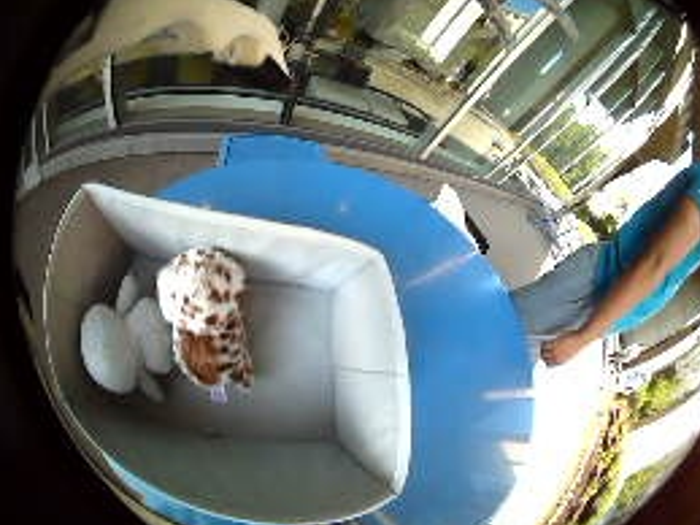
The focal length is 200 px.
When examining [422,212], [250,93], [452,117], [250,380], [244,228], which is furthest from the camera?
[452,117]

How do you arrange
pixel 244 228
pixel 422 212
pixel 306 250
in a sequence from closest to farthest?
pixel 244 228 → pixel 306 250 → pixel 422 212

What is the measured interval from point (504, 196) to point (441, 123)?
194.8cm

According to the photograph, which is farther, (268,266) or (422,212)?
(422,212)

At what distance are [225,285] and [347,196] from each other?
30.7cm

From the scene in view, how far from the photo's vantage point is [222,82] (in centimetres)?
87.2

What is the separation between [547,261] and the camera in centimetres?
250.0

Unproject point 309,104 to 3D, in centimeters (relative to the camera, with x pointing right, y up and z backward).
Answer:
(-33.3, 111.0, -119.6)

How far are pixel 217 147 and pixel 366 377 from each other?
5.070ft

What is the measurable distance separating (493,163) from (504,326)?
3.050 metres

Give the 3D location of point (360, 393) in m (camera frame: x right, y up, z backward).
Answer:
(0.007, -0.137, -0.197)

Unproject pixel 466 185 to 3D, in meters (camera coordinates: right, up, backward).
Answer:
(1.371, 0.889, -2.056)

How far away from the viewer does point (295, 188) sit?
371 mm

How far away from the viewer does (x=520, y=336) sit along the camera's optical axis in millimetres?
453

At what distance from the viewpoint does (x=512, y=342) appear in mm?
432

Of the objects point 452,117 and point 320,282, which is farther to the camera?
point 452,117

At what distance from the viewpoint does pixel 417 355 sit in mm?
334

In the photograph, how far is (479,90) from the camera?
100.5 cm

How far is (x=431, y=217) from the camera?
1.592 feet

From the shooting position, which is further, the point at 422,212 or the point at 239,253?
the point at 422,212

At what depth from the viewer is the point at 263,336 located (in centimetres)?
25.7

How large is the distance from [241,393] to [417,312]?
308mm

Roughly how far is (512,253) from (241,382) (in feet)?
9.237
